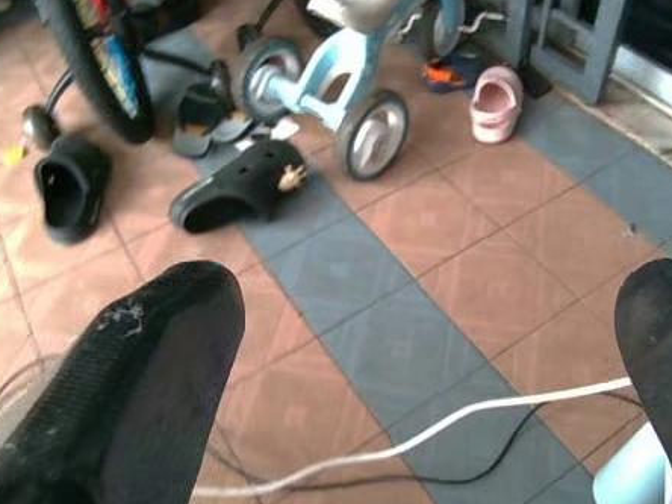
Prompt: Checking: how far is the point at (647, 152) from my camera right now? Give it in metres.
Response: 1.120

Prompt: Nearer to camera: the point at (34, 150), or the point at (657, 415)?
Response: point at (657, 415)

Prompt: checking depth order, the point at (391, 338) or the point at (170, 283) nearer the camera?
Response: point at (170, 283)

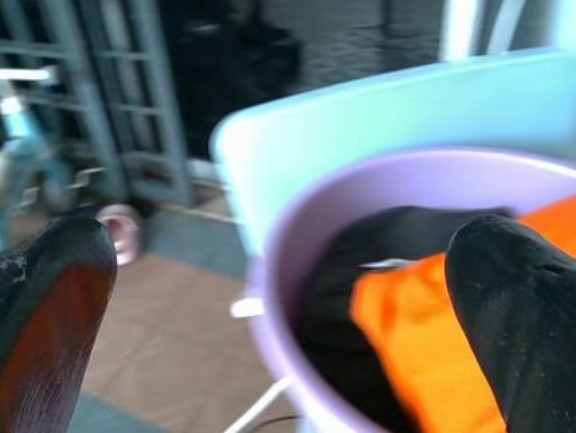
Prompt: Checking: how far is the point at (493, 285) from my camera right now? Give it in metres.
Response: 0.087

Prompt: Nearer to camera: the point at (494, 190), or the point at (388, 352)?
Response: point at (388, 352)

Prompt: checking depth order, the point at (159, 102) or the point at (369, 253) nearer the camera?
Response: point at (369, 253)

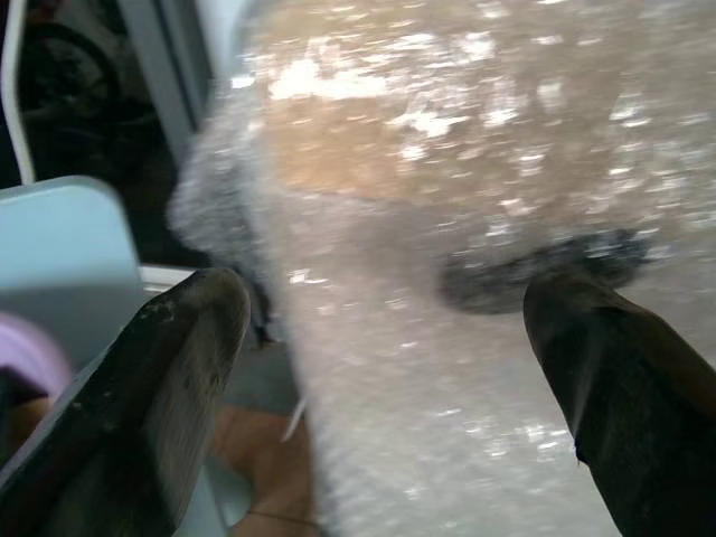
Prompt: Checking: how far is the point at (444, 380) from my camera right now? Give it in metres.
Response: 0.152

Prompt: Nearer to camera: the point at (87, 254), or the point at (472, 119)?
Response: point at (472, 119)

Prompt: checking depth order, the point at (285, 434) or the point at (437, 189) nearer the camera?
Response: point at (437, 189)

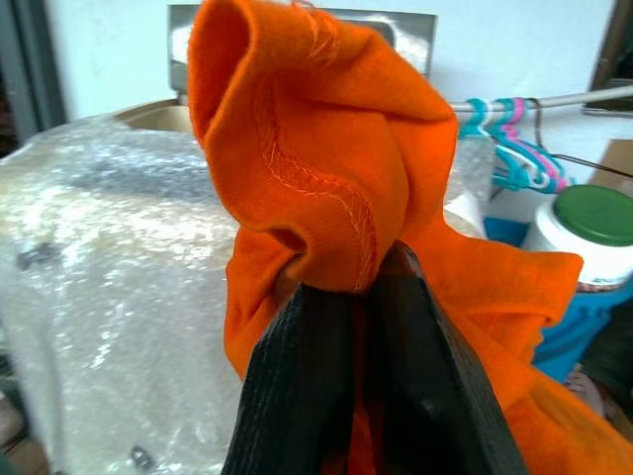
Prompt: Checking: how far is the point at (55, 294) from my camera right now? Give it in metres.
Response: 0.344

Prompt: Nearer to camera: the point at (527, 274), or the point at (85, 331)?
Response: point at (527, 274)

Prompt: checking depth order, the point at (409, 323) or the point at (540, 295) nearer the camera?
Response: point at (409, 323)

